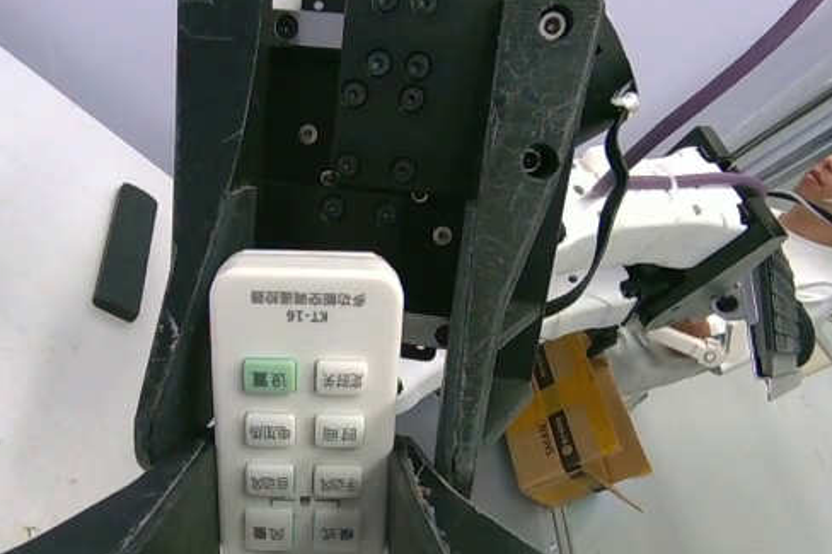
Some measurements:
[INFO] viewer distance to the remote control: 5 inches
